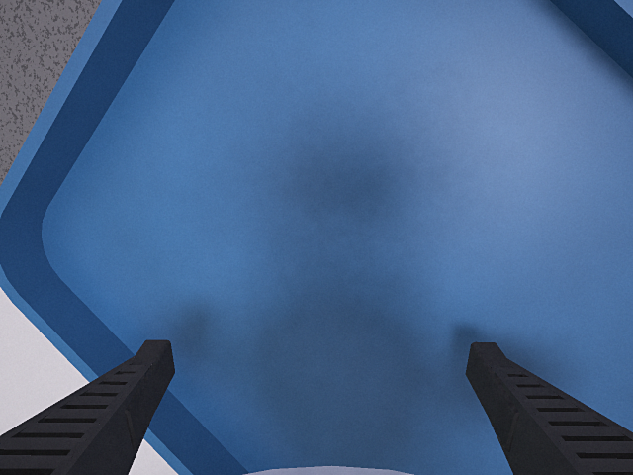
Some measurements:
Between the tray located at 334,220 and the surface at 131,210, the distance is 8.3 centimeters.
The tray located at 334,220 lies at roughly 13.0 centimeters from the camera.
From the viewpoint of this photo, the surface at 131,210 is 14.9 centimeters away.
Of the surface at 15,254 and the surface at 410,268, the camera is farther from the surface at 15,254.
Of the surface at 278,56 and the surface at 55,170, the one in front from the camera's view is the surface at 278,56.
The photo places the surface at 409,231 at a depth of 12.4 centimeters.
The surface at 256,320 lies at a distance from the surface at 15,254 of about 10.3 centimeters.
